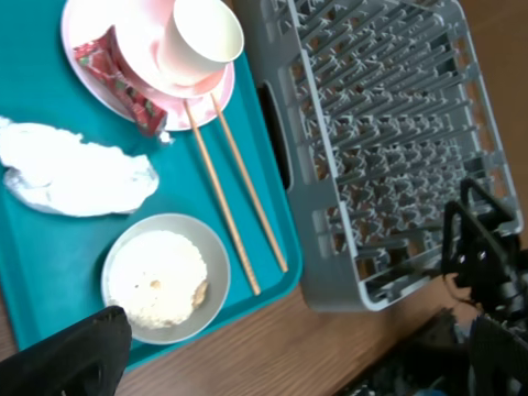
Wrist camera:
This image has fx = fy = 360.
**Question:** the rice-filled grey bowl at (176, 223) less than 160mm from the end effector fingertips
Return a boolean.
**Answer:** false

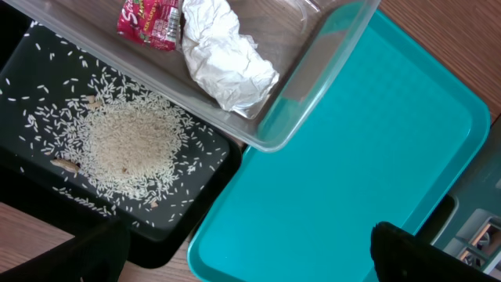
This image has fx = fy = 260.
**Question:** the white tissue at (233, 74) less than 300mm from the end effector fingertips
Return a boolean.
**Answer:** true

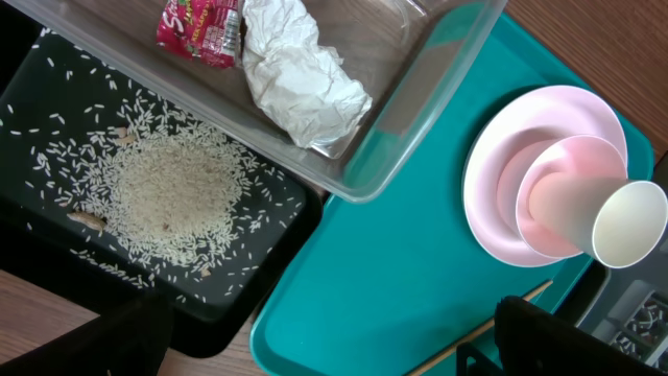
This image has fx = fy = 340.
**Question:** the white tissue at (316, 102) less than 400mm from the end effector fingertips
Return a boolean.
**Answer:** true

